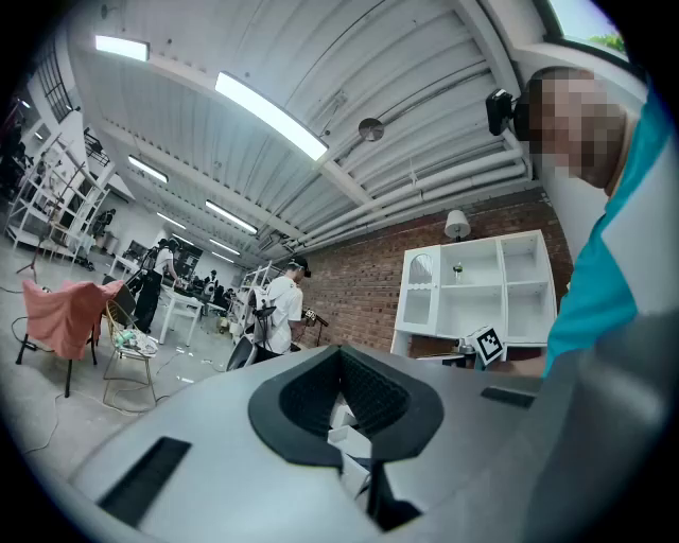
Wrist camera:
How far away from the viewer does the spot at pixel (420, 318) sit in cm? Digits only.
100
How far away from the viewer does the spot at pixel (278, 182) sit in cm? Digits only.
227
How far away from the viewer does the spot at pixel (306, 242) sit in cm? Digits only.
320
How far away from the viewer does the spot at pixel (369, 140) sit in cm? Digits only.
102
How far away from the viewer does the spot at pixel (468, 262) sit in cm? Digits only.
104
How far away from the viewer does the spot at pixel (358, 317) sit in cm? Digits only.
181
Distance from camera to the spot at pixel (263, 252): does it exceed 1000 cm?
no
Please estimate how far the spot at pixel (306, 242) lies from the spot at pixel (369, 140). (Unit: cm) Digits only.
240
